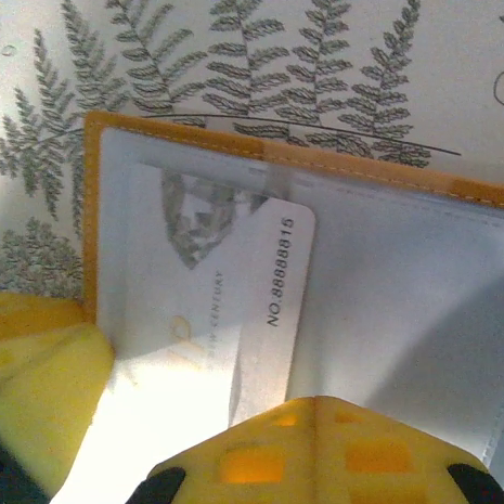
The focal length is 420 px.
Tell me: left or right, which way does the card holder at (438, 302) have to move in this photo to be in line with the gripper? left
Does the distance between the VIP card at (220, 292) and the gripper's forward line exceed 0.6 inches? yes
To move toward the card holder at (438, 302), should the gripper go up or down in the image? up
